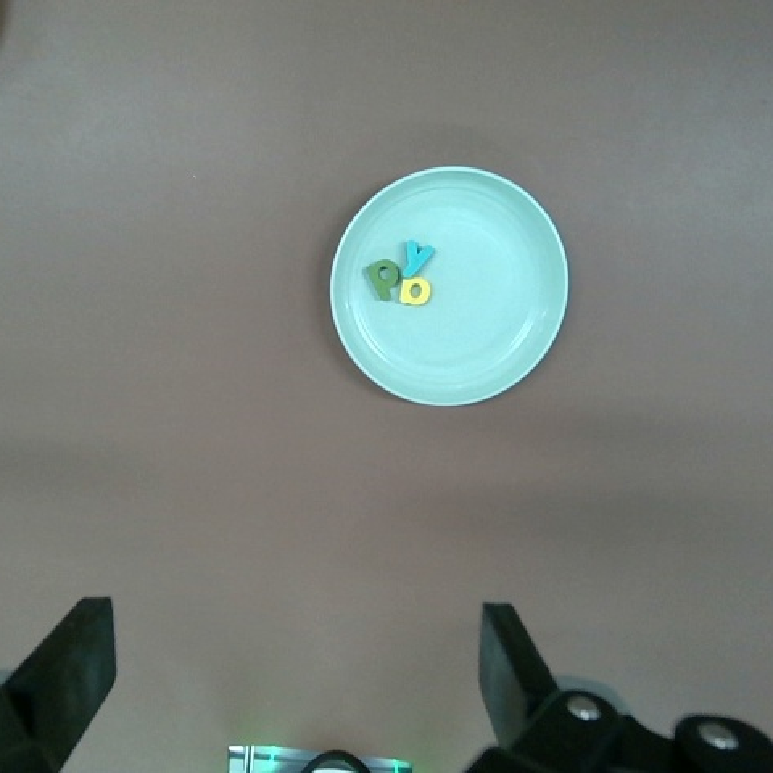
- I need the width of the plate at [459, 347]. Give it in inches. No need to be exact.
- About 8 inches.
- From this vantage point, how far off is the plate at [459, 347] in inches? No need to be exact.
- About 22 inches.
